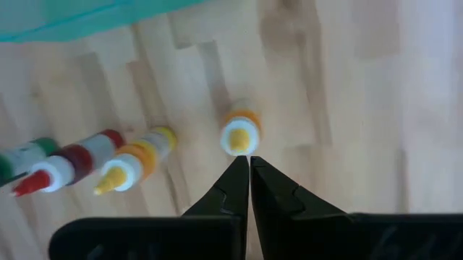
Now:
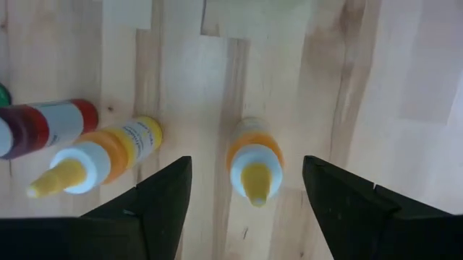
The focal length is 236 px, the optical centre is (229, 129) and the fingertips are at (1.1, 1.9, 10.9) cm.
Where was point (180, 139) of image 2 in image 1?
[189, 135]
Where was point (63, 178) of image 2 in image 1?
[113, 180]
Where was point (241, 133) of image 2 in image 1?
[229, 113]
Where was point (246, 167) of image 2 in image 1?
[228, 133]
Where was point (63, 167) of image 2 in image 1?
[111, 172]
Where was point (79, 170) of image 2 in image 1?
[121, 174]
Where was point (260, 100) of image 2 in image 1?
[240, 84]
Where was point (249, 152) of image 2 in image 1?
[230, 124]
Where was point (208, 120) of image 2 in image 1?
[205, 112]
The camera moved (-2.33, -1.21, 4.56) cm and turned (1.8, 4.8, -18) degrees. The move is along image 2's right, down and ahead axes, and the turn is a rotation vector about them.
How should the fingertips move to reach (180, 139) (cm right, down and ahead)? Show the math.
Match in image 1: (189, 135)
Lens distortion: small
With the camera's turn undone = (189, 135) rotated by (-1.8, -4.8, 18) degrees = (168, 126)
Disparity in y = 126 - 139 = -13 px
Pixels from centre = 126 - 129 = -3 px
Depth = (focal length × move down - pixels from centre × move ahead) / disparity = (236 × (-1.21) - (-3) × 4.56) / (-13) = (-285.56 - (-13.68)) / (-13) = -271.88 / (-13) = 20.9 cm
Right of the camera = (x - centre x) × depth / focal length = (180 - 229) × 20.9 / 236 = -4.3 cm
Down from the camera = (y - centre y) × depth / focal length = (139 - 129) × 20.9 / 236 = 0.9 cm
Offset = (right, down, depth) - fingertips = (-4.3, 0.9, 20.9) - (1.1, 1.9, 10.9) = (-5.4, -1.0, 10.0) cm
Between the fingers? no
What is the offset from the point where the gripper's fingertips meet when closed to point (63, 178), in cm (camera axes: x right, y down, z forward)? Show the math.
Match in image 1: (113, 180)
Lens distortion: small
With the camera's turn undone = (113, 180) rotated by (-1.8, -4.8, 18) degrees = (75, 147)
Disparity in y = 147 - 178 = -31 px
Pixels from centre = 147 - 129 = 18 px
Depth = (focal length × move down - pixels from centre × move ahead) / disparity = (236 × (-1.21) - 18 × 4.56) / (-31) = (-285.56 - 82.08) / (-31) = -367.64 / (-31) = 11.9 cm
Right of the camera = (x - centre x) × depth / focal length = (63 - 229) × 11.9 / 236 = -8.4 cm
Down from the camera = (y - centre y) × depth / focal length = (178 - 129) × 11.9 / 236 = 2.5 cm
Offset = (right, down, depth) - fingertips = (-8.4, 2.5, 11.9) - (1.1, 1.9, 10.9) = (-9.5, 0.6, 1.0) cm
Between the fingers? no
